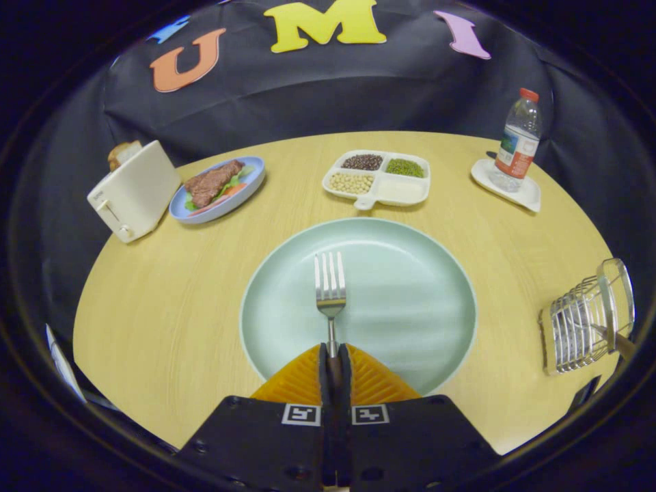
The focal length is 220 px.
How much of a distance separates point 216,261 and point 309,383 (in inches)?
9.18

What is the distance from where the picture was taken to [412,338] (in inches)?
6.34

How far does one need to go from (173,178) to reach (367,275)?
500mm

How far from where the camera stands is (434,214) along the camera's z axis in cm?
27.7

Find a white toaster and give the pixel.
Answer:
(134,191)

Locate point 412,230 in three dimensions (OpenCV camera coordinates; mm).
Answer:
(87, -19, 216)

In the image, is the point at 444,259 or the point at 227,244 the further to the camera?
the point at 227,244

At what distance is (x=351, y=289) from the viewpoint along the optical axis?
0.675ft

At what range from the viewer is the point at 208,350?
7.03 inches

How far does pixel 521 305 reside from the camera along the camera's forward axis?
0.519 feet

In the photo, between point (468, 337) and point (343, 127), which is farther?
point (343, 127)

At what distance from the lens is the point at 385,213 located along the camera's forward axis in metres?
0.289

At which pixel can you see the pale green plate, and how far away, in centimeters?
(416, 301), 18.5 centimeters

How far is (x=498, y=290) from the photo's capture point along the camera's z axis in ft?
0.587

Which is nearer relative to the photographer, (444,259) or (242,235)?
(444,259)

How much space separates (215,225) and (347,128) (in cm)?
55.5

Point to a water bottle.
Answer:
(518, 140)

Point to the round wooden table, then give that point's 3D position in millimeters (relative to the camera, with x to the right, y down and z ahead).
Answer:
(171, 321), at (-196, 104, 205)

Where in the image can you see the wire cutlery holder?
(583, 321)

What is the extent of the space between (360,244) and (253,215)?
0.183 meters

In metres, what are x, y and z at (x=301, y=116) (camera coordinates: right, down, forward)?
(-0.093, -0.474, 0.582)

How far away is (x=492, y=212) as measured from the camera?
26.7cm

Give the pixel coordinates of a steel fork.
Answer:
[330, 291]
